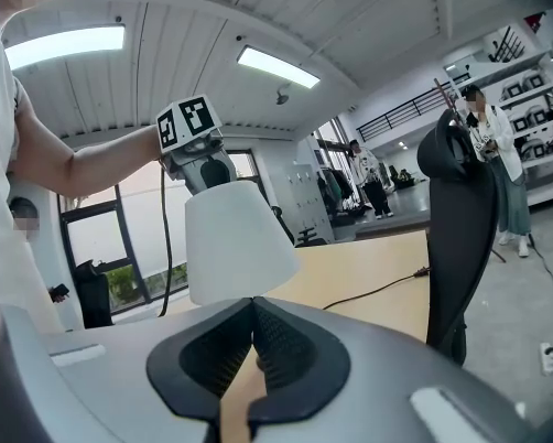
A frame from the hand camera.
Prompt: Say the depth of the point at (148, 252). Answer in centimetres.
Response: about 192 cm

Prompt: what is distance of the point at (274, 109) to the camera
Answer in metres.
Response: about 2.69 m

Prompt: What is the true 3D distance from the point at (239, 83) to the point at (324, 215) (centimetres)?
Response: about 270 cm

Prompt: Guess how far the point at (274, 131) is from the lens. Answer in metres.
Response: about 3.37 m

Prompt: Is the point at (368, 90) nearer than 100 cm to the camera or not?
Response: no

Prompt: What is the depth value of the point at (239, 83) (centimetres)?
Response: about 177 cm

